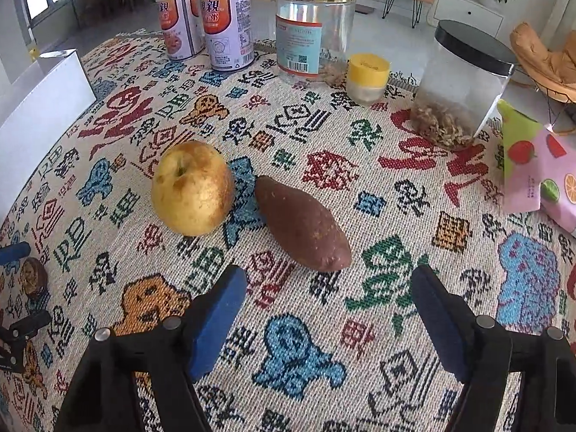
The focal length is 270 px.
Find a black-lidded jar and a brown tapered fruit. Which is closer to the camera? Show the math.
Black-lidded jar: at (465, 87), depth ≈ 20.5 cm
Brown tapered fruit: at (302, 223), depth ≈ 16.1 cm
Depths: 16.1 < 20.5
Answer: brown tapered fruit
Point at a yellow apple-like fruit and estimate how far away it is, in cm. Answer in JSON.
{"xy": [193, 188], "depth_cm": 15.2}
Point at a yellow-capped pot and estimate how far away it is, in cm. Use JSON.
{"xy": [367, 78], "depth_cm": 25.5}
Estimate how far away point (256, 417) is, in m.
0.119
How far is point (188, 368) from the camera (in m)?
0.053
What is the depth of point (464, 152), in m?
0.257
